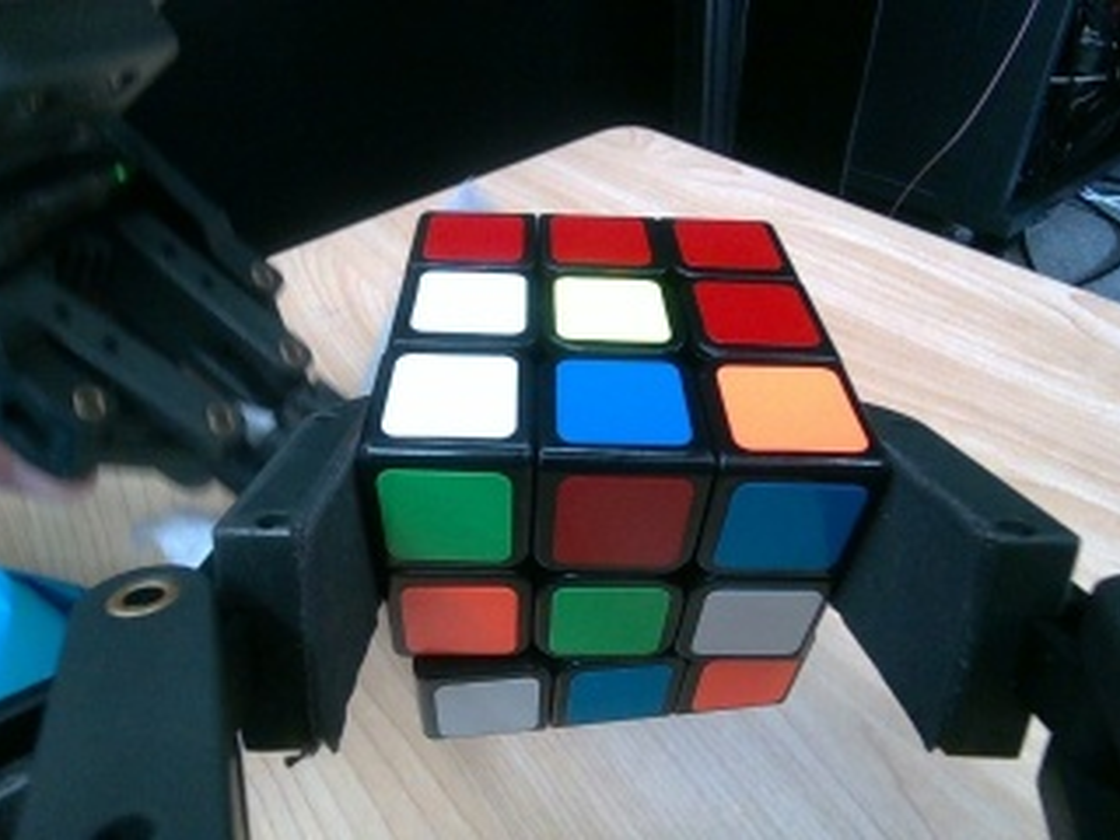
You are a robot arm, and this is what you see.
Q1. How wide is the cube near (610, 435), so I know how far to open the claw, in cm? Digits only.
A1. 5.2

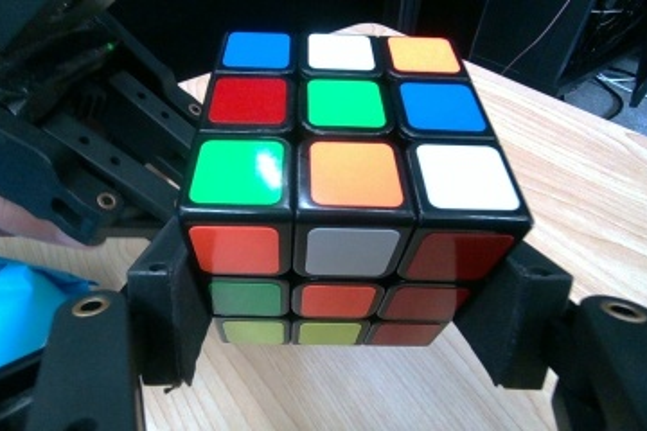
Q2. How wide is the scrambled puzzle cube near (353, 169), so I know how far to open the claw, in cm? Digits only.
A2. 4.9

